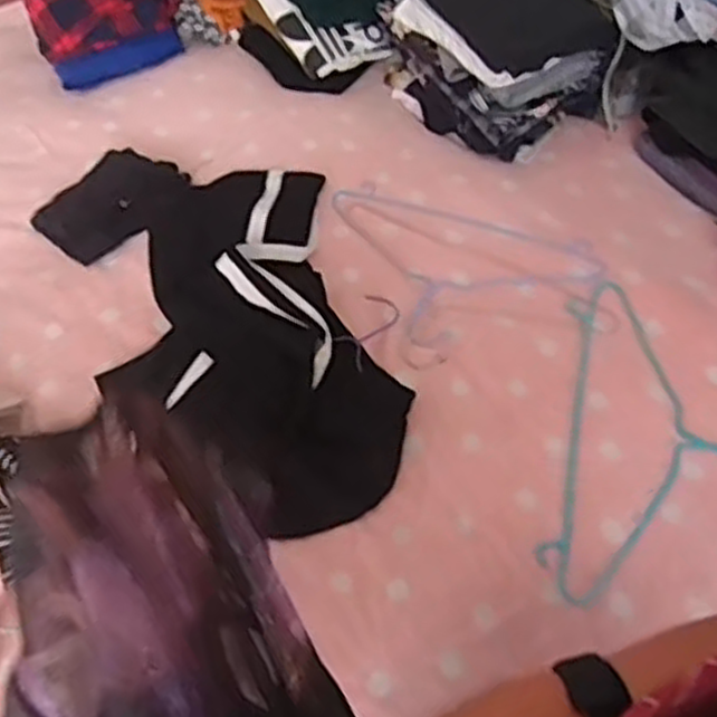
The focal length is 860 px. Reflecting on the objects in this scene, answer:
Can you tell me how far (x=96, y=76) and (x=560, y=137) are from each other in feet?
2.59

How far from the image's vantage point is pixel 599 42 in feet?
4.01

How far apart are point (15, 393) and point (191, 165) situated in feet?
1.42

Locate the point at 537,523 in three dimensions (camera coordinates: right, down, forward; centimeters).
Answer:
(19.1, 17.1, 91.5)

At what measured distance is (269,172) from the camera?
1255 millimetres

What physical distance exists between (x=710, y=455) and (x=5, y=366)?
834 mm

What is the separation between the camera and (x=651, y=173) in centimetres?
121.5

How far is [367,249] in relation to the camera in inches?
45.80

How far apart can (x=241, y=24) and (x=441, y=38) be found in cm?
38.7

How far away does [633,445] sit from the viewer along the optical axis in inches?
37.66

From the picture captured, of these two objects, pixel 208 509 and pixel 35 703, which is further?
pixel 208 509

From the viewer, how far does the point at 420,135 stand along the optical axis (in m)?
1.32

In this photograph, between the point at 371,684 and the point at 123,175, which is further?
the point at 123,175

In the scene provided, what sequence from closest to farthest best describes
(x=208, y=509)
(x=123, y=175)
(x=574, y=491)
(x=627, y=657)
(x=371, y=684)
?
(x=627, y=657) → (x=208, y=509) → (x=371, y=684) → (x=574, y=491) → (x=123, y=175)

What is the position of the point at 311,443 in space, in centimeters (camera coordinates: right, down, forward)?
(-4.9, 8.8, 93.4)

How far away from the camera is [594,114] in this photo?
1278 mm

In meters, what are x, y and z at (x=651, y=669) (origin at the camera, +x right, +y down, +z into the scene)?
(0.137, 0.143, 0.405)

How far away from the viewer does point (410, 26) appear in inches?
51.24

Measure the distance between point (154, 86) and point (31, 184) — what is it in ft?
0.89

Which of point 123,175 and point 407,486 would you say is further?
point 123,175

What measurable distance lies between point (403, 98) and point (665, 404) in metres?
0.65

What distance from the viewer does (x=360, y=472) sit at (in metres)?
0.94

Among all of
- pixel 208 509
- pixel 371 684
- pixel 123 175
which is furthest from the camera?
pixel 123 175
